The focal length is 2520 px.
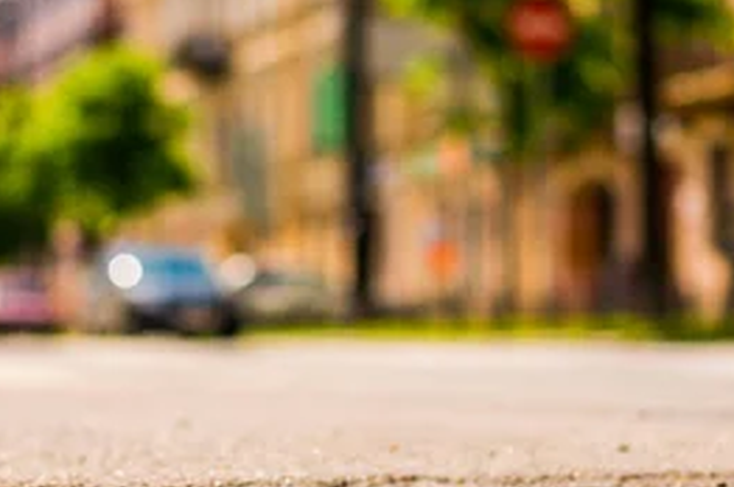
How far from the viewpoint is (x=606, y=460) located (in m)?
9.95

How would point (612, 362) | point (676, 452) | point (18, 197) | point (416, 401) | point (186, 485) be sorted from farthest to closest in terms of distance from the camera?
point (18, 197)
point (612, 362)
point (416, 401)
point (676, 452)
point (186, 485)

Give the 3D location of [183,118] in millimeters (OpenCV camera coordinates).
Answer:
(-5115, -3474, 70358)

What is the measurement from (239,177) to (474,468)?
67.2 meters

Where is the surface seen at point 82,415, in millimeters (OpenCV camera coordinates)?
(-1629, 987, 14432)

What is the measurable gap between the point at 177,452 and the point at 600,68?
3150cm

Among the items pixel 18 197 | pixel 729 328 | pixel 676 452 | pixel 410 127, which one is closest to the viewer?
pixel 676 452

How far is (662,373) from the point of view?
2165 centimetres

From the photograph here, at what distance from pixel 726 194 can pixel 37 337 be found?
60.1 feet

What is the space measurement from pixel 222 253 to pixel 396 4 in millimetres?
41806

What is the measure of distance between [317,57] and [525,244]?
1613cm

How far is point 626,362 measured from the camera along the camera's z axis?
25.2 metres

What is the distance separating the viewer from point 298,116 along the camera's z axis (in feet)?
231

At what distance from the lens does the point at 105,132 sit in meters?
67.8

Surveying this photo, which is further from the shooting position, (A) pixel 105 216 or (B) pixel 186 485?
(A) pixel 105 216

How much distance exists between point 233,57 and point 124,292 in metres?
32.8

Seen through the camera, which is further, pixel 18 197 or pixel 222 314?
pixel 18 197

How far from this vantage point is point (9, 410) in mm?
15179

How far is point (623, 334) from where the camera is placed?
107ft

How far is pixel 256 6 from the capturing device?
74613 millimetres

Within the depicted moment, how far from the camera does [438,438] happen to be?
11.8 metres

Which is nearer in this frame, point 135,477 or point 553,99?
point 135,477

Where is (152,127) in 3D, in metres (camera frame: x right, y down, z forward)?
(-5.89, -3.20, 69.41)
